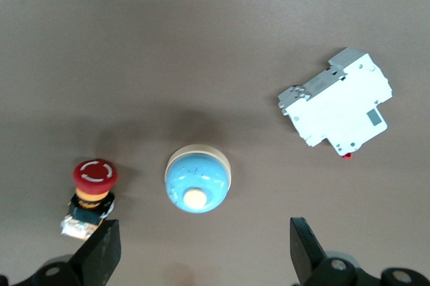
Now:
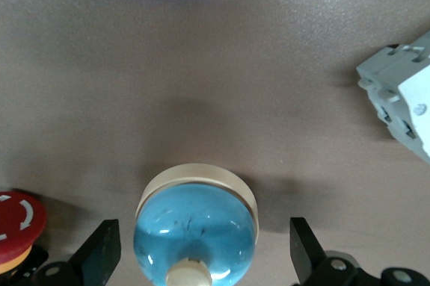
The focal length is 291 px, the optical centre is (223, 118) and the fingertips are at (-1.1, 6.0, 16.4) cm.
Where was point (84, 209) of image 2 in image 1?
[135, 170]
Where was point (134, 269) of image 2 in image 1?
[162, 205]
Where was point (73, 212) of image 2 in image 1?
[130, 172]
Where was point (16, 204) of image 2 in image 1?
[102, 166]
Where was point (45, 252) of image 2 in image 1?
[113, 194]
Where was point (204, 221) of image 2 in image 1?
[203, 171]
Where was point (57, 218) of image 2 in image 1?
[121, 175]
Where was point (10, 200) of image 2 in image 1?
[99, 163]
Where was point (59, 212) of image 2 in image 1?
[122, 172]
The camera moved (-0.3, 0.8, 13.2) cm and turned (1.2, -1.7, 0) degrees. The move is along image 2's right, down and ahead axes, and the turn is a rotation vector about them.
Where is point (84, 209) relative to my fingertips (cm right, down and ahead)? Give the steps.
Same point in image 1: (135, 170)
Lens distortion: small
Without the rotation = (135, 170) rotated by (-1.2, 1.7, 0) degrees = (144, 176)
Shift in x = 144 - 84 = 60 px
Pixels from centre = 144 - 223 = -79 px
Depth = (focal length * move right - pixels from centre * move ahead) / shift = (291 * (-0.3) - (-79) * 13.2) / 60 = (-87.3 - (-1042.8)) / 60 = 955.5 / 60 = 15.9 cm
Right of the camera = (x - centre x) * depth / focal length = (84 - 223) * 15.9 / 291 = -7.6 cm
Down from the camera = (y - centre y) * depth / focal length = (209 - 118) * 15.9 / 291 = 5.0 cm
From the fingertips = (right, down, depth) - fingertips = (-7.6, 5.0, 15.9) - (-1.1, 6.0, 16.4) = (-6.5, -1.0, -0.5) cm
If I closed now, would that point be between the fingertips? no
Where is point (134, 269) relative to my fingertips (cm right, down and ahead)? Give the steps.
Same point in image 1: (162, 205)
Lens distortion: small
Without the rotation = (162, 205) rotated by (-1.2, 1.7, 0) degrees = (171, 211)
Shift in y = 211 - 269 = -58 px
Pixels from centre = 211 - 118 = 93 px
Depth = (focal length * move down - pixels from centre * move ahead) / shift = (291 * 0.8 - 93 * 13.2) / (-58) = (232.8 - 1227.6) / (-58) = -994.8 / (-58) = 17.2 cm
Right of the camera = (x - centre x) * depth / focal length = (134 - 223) * 17.2 / 291 = -5.3 cm
Down from the camera = (y - centre y) * depth / focal length = (269 - 118) * 17.2 / 291 = 8.9 cm
From the fingertips = (right, down, depth) - fingertips = (-5.3, 8.9, 17.2) - (-1.1, 6.0, 16.4) = (-4.2, 2.9, 0.8) cm
If I closed now, would that point be between the fingertips? no
